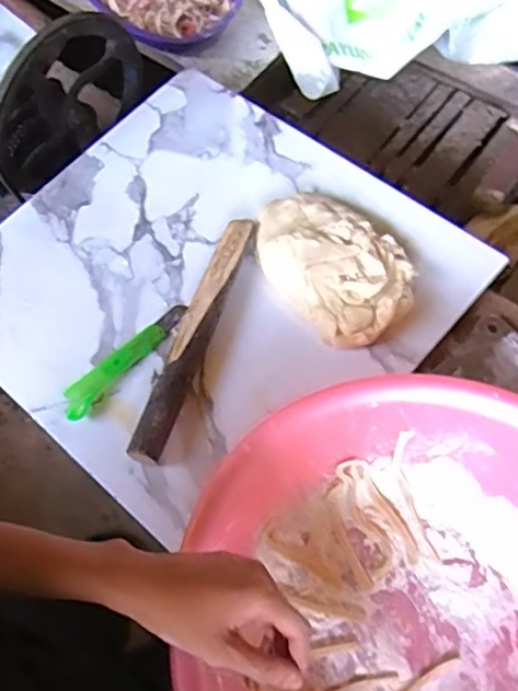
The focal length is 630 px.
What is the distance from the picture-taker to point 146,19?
3.636 feet

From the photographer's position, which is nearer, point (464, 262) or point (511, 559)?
point (511, 559)

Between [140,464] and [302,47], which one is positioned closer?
[140,464]

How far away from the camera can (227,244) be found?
0.729 meters

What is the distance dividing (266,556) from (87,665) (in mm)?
195

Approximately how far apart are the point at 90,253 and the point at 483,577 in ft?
1.757

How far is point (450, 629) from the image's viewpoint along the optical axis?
60.9 cm

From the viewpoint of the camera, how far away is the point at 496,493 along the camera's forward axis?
0.641 m

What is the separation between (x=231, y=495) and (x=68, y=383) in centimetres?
24.0

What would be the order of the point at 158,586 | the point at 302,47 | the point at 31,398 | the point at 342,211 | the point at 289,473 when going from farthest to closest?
the point at 302,47, the point at 342,211, the point at 31,398, the point at 289,473, the point at 158,586

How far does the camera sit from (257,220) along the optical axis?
750 mm

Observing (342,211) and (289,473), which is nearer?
(289,473)

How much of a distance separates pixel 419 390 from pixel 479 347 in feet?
0.566

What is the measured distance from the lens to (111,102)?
107.2 centimetres

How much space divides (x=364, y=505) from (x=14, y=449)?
1.097 meters

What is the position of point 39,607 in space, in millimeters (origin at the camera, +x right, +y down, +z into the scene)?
(-175, 209, 475)

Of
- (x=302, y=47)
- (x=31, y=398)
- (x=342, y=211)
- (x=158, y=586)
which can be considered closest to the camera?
(x=158, y=586)

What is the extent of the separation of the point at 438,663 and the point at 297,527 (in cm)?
16.7

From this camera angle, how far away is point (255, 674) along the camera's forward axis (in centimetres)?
43.1

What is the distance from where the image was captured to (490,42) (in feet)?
3.732

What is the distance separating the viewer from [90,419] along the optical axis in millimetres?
650

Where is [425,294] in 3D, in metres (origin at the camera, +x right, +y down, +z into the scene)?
(0.176, -0.055, 0.741)

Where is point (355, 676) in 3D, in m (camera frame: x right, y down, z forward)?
(0.082, 0.299, 0.583)
